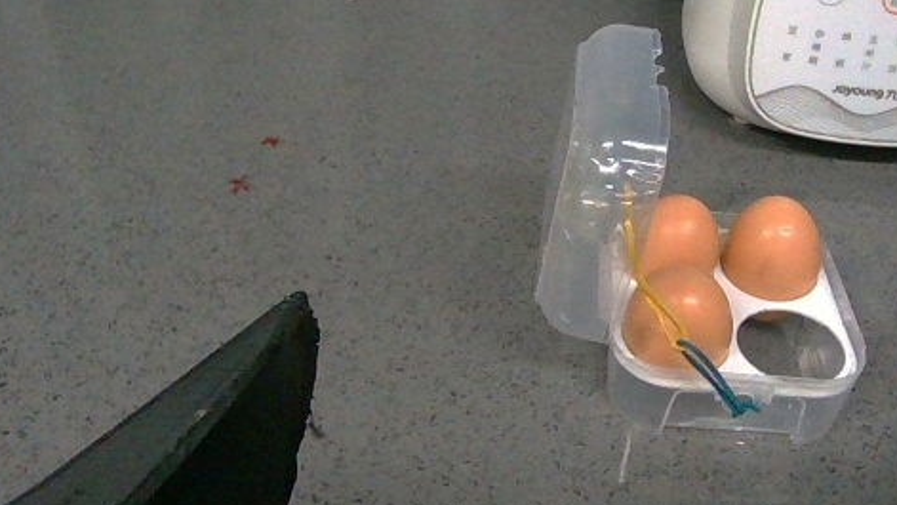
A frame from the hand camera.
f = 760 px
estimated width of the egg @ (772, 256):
4 cm
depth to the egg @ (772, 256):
32 cm
